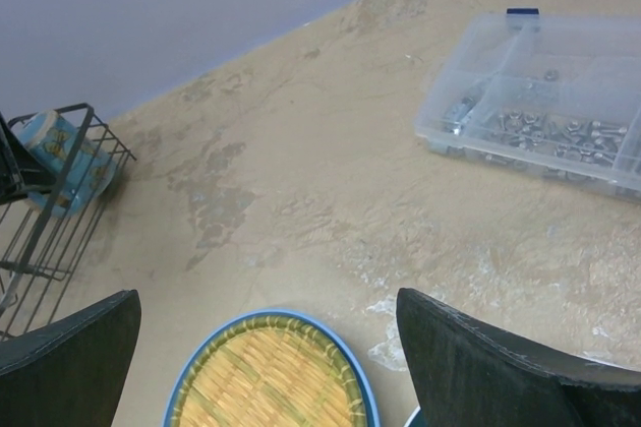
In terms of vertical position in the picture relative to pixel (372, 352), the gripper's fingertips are further up.
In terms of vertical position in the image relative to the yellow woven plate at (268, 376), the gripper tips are further up.
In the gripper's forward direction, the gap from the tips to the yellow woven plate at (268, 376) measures 8.4 centimetres.
